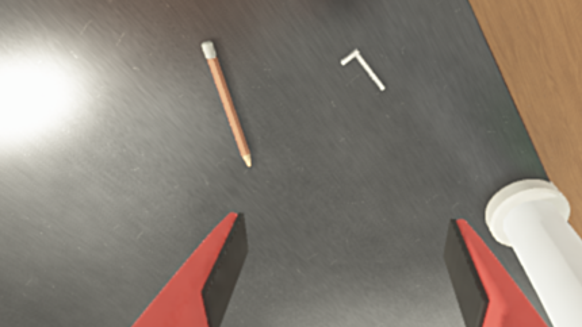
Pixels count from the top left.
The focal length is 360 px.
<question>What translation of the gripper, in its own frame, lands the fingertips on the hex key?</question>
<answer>0.5 inches right, 0.1 inches up, 9.5 inches forward.</answer>
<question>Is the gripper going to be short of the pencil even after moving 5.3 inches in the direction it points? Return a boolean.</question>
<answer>True</answer>
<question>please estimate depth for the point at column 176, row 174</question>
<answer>16.1 inches.</answer>
